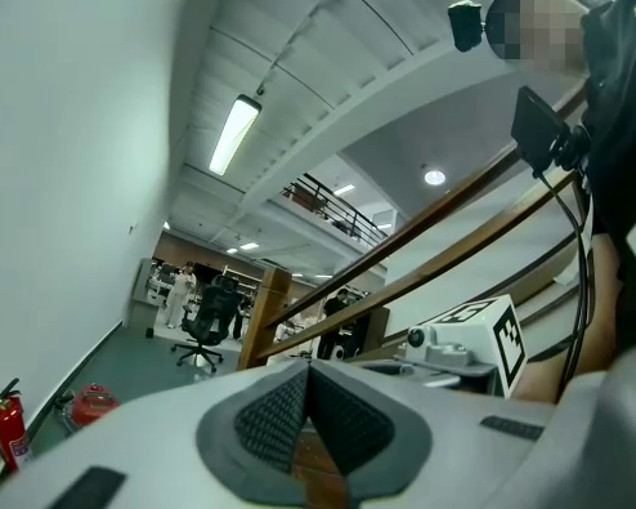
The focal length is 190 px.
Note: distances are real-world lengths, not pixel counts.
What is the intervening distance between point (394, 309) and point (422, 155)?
3702 mm

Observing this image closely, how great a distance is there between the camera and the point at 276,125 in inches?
66.08

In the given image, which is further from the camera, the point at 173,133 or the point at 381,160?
the point at 381,160

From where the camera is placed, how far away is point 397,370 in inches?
5.75

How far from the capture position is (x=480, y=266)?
1565 millimetres

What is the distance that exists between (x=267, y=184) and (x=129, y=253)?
1834mm

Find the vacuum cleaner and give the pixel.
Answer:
[89,403]

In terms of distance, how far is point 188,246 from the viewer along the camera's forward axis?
5.318 metres

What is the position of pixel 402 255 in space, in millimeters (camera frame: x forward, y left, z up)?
(2297, -1033, -9)

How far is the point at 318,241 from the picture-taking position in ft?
12.722

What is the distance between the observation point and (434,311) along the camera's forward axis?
5.790 ft

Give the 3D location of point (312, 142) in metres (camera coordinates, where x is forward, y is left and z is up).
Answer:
(1.567, 0.041, 0.971)

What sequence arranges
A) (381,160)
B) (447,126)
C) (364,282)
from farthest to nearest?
(364,282), (381,160), (447,126)

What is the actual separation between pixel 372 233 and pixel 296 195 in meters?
2.578

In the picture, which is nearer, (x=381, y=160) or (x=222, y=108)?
(x=222, y=108)

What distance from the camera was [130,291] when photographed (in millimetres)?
1964

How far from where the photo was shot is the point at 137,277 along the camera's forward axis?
6.918 ft

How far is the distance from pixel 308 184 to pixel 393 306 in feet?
9.916
